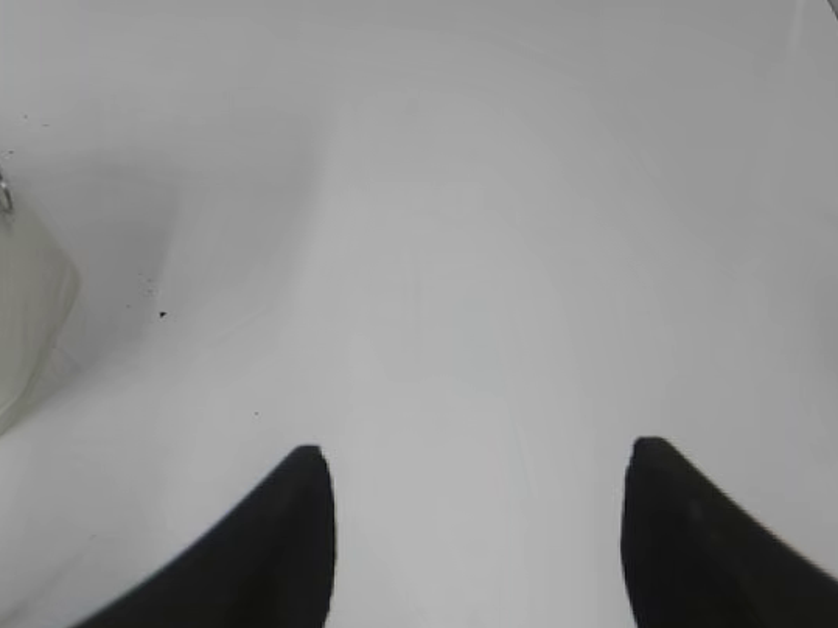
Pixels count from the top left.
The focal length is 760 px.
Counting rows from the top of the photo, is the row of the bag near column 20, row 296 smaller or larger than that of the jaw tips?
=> smaller
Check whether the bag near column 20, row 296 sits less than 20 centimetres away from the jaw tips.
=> no
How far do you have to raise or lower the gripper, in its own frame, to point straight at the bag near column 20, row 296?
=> down 6.1 centimetres
